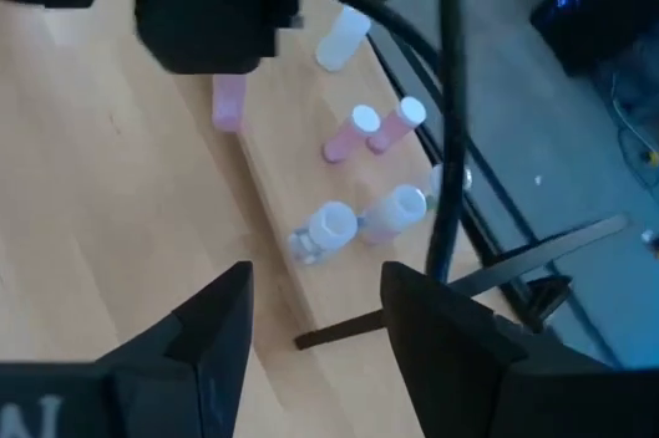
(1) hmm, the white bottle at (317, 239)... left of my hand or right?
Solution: Right
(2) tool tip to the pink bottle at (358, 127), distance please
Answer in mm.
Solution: 247 millimeters
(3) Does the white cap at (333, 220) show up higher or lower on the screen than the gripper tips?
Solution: Higher
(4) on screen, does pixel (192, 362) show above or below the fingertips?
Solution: Below
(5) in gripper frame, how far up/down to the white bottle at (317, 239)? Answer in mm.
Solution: Down by 63 millimeters
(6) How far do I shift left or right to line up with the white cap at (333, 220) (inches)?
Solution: Right by 1.2 inches
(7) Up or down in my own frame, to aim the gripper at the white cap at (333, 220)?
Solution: Down
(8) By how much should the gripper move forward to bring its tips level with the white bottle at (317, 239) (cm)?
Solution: 17.5 centimeters
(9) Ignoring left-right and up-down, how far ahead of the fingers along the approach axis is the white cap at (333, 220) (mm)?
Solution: 175 millimeters
